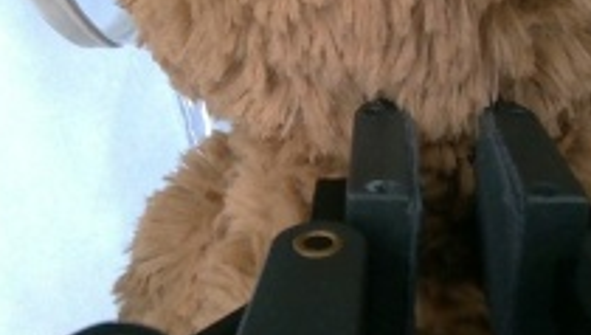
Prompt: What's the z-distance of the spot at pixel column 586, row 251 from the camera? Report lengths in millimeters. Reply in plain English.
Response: Depth: 67 millimetres.

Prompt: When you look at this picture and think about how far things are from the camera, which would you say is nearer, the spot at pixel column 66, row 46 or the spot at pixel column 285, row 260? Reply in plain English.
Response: The spot at pixel column 285, row 260.

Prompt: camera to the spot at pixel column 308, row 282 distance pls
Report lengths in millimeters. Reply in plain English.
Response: It's about 66 millimetres away.

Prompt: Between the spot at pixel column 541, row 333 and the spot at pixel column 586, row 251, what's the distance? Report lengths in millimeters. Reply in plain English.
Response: Looks like 15 millimetres.

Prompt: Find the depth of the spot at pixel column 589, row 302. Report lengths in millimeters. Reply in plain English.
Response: Depth: 65 millimetres.

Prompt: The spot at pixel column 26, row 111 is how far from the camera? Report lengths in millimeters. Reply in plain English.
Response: Close to 295 millimetres.

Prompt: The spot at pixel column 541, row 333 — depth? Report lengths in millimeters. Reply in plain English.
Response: It's roughly 77 millimetres from the lens.

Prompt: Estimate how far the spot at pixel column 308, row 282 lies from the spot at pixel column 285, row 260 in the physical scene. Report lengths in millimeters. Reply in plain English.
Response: Roughly 5 millimetres in a straight line.

